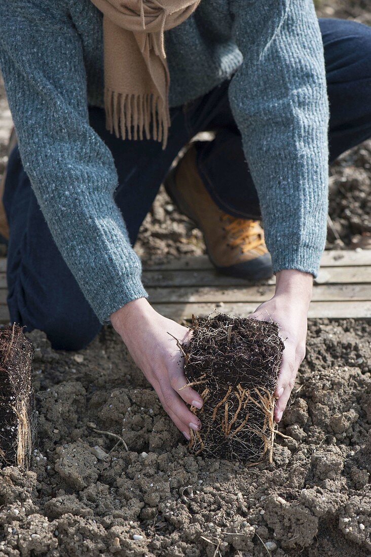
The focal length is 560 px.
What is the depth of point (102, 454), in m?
1.479
